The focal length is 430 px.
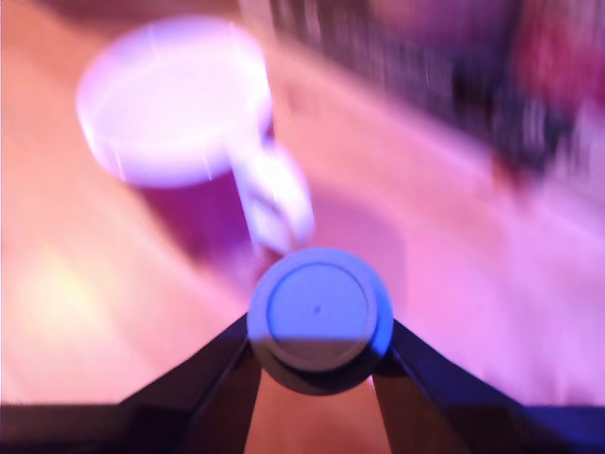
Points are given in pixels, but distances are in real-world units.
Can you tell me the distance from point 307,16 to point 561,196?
8.04 inches

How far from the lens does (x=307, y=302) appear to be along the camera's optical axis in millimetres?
105

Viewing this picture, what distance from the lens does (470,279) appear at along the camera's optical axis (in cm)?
23.7

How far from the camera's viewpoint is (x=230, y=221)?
211 mm

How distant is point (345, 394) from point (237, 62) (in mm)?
173

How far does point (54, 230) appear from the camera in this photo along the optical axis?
0.274 meters

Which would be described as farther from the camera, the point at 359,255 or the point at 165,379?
the point at 359,255

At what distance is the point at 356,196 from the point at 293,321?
0.588ft

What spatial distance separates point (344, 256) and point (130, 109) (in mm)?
153

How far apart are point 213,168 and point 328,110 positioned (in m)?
0.160

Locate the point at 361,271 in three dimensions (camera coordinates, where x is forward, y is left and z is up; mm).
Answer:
(110, -14, -12)

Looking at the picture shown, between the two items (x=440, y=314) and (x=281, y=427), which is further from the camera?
(x=440, y=314)

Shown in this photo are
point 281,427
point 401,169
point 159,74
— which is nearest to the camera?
point 281,427

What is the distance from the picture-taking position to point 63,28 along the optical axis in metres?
0.407

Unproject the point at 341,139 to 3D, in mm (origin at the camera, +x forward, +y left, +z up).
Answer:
(301, -24, 61)

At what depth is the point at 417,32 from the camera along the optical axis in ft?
0.818

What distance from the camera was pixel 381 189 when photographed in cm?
27.4

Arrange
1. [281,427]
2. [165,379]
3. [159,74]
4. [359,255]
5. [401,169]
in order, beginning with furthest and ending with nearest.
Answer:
[401,169]
[359,255]
[159,74]
[281,427]
[165,379]

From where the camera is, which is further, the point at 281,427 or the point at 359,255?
the point at 359,255

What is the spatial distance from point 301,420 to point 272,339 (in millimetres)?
123

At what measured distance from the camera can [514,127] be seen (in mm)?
239

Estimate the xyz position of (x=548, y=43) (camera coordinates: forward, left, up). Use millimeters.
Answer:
(203, -113, 86)

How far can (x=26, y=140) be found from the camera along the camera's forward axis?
1.062 ft
